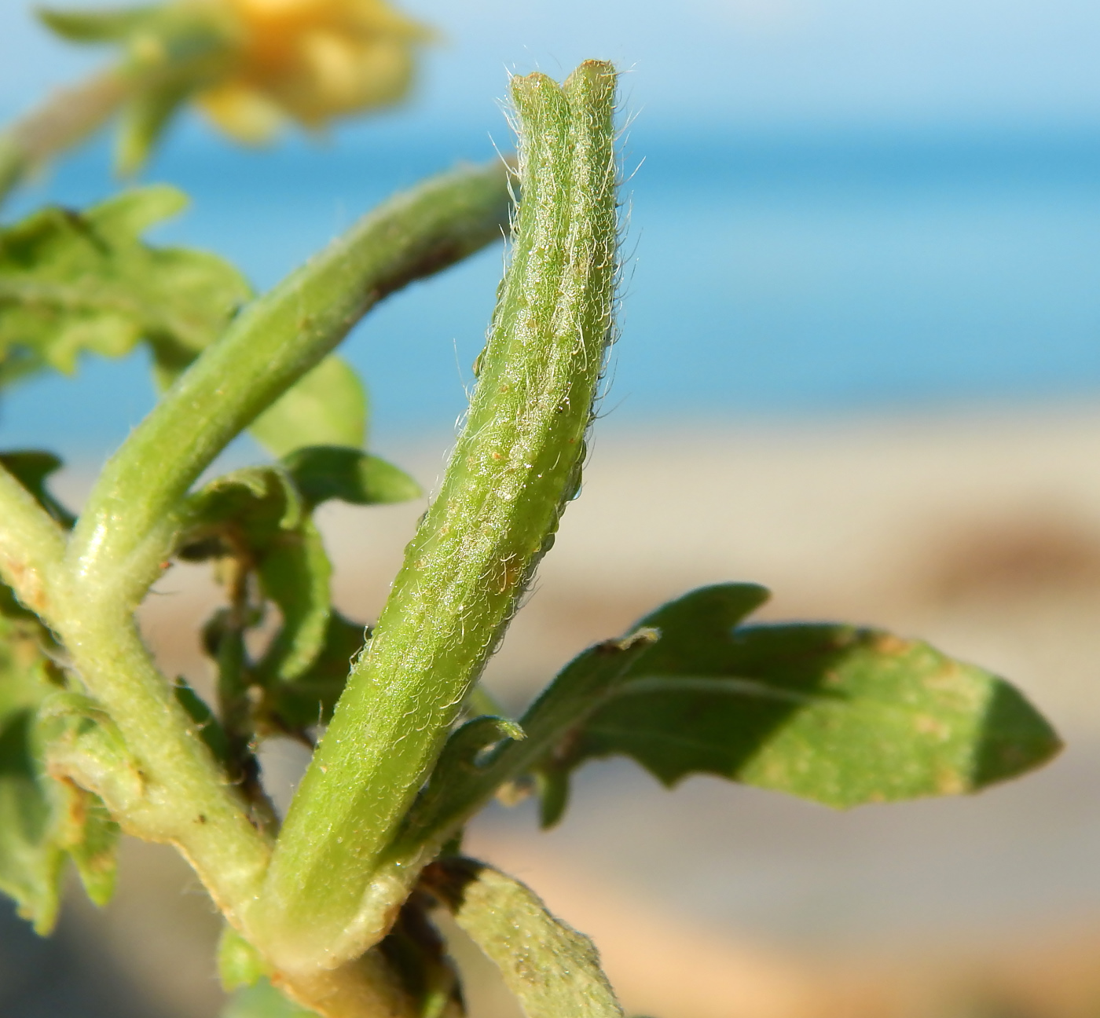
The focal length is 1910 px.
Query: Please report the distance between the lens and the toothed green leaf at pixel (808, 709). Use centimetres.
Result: Approximately 6.5 centimetres
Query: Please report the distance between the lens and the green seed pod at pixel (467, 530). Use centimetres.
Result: Approximately 5.0 centimetres
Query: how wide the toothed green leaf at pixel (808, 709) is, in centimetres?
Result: Approximately 0.6 centimetres
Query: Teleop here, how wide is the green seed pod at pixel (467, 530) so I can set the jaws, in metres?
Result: Approximately 0.003 metres
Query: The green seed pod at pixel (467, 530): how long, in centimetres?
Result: Approximately 2.5 centimetres
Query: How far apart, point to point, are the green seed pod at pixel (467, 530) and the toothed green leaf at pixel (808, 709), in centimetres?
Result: Approximately 2.0 centimetres
